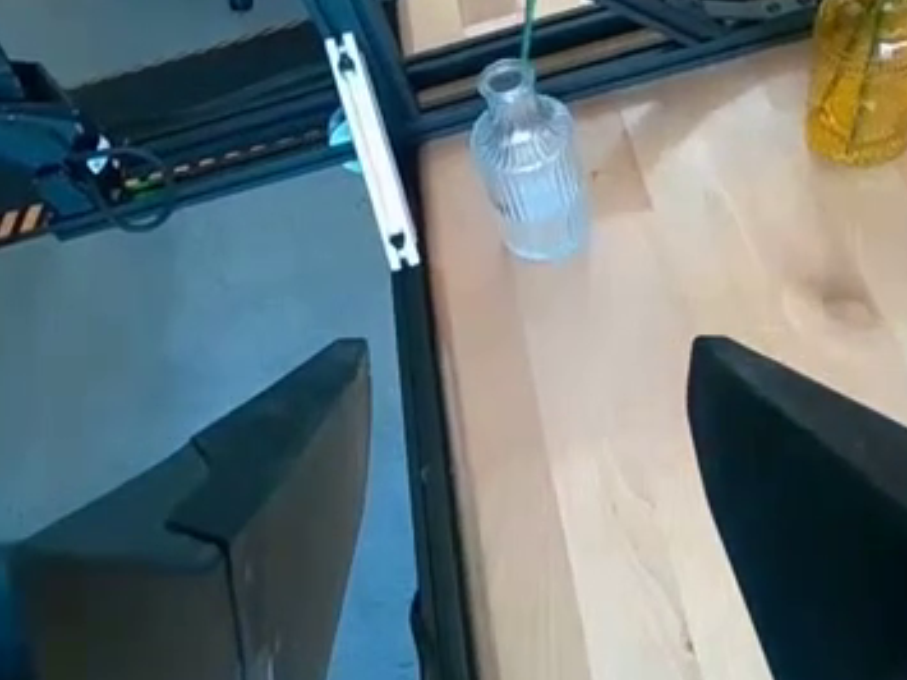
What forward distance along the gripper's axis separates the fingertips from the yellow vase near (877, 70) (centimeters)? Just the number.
35.0
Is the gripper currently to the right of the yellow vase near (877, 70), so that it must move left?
no
